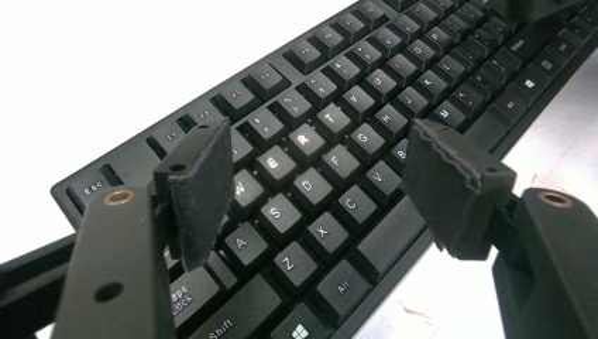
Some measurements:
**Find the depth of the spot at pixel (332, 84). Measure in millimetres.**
I'd estimate 161 millimetres.

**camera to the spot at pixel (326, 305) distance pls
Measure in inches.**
Close to 4.7 inches.

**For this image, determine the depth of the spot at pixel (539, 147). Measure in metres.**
About 0.184 metres from the camera.

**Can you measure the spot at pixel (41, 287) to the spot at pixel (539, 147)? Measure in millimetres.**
Close to 235 millimetres.

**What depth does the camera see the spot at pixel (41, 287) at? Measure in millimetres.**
Its depth is about 61 millimetres.

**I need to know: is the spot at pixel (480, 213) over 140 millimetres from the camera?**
no

